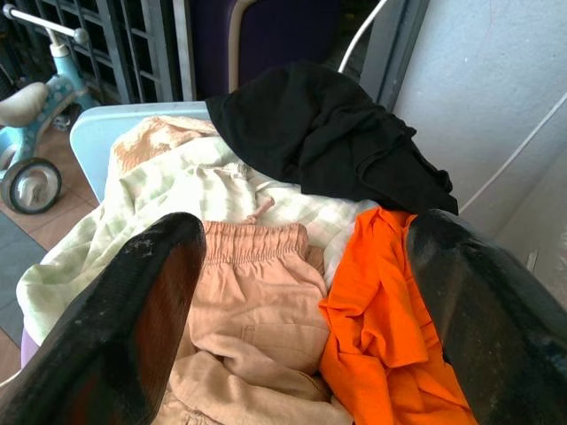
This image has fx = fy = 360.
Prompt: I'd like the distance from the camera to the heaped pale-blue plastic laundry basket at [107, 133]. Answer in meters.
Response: 0.406 m

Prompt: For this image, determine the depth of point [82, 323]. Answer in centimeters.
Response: 5.7 cm

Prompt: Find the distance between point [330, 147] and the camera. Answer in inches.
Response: 13.4 in

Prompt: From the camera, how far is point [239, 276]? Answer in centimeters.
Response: 26.6 cm

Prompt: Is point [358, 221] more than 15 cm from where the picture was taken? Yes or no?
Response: yes

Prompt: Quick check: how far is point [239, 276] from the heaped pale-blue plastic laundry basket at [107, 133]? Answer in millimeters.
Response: 258 mm

